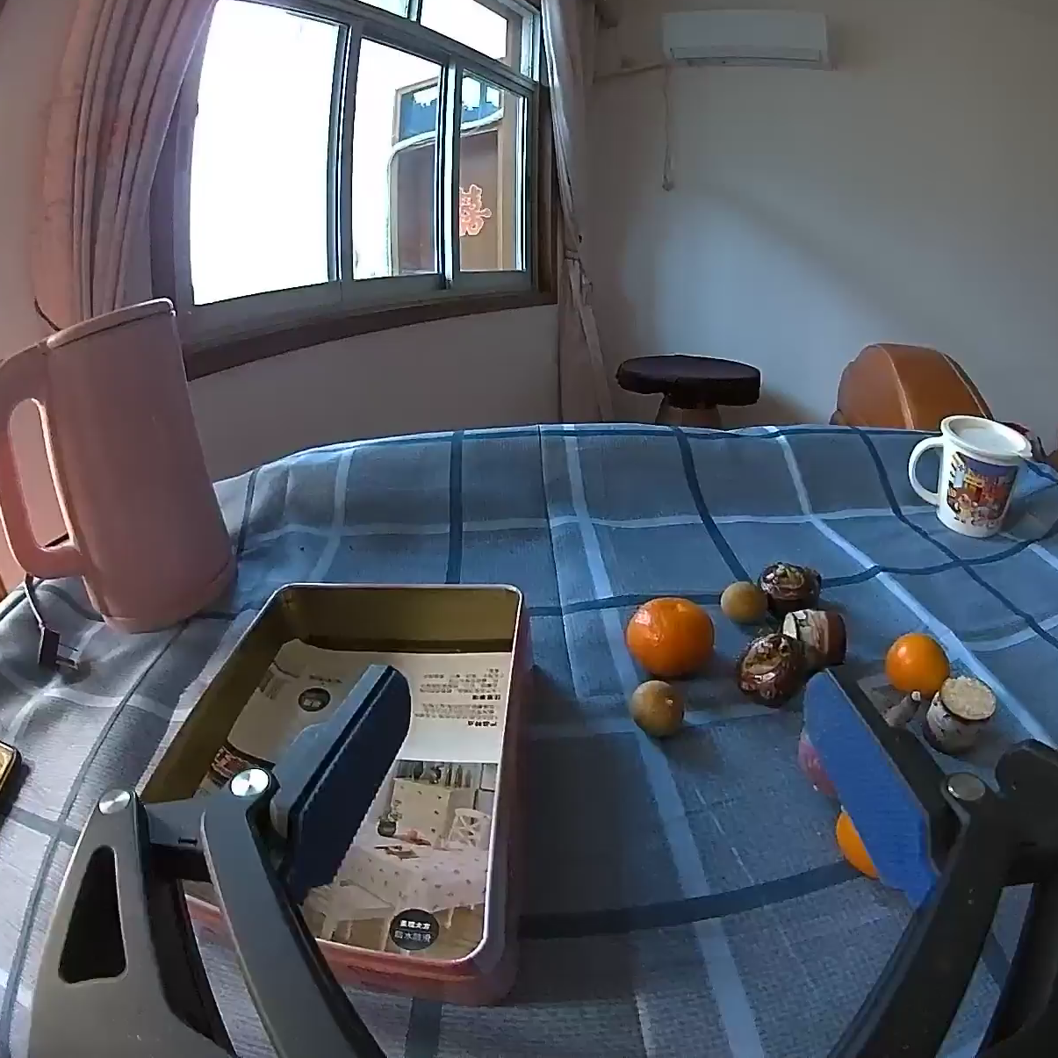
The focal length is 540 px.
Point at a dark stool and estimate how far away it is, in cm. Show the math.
Position in the image: (687, 383)
Edges: (618, 384), (759, 397)
Size in pixels = √((759 - 618)² + (397 - 384)²) = 142 px
Physical size ≈ 59.2 cm
Depth = focal length · physical size / size in pixels = 540 · 59.2 / 142 = 225.1 cm
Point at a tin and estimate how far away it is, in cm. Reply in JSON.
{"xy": [422, 620], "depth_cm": 29.0}
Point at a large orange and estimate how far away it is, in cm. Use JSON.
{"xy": [669, 637], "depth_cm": 27.6}
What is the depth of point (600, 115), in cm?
218.0
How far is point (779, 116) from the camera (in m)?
1.917
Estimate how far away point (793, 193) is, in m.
2.080
